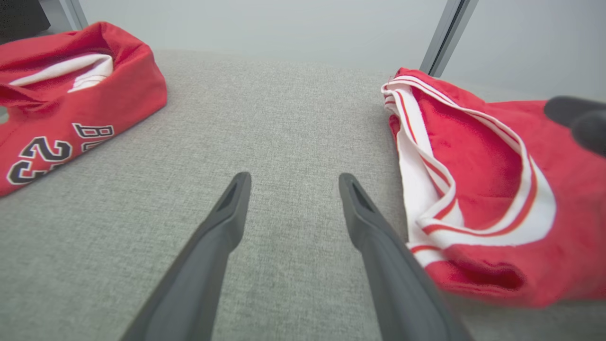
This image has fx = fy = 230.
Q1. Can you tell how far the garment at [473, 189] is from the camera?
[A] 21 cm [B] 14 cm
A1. [B] 14 cm

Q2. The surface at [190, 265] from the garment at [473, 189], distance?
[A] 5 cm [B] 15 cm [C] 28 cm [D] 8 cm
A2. [B] 15 cm

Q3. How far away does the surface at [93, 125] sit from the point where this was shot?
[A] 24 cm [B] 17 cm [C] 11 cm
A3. [B] 17 cm

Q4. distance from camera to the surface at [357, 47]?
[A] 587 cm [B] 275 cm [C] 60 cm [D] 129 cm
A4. [C] 60 cm

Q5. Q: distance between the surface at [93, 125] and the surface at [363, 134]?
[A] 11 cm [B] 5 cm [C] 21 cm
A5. [C] 21 cm

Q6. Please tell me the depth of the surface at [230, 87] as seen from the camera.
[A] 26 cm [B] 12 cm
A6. [A] 26 cm

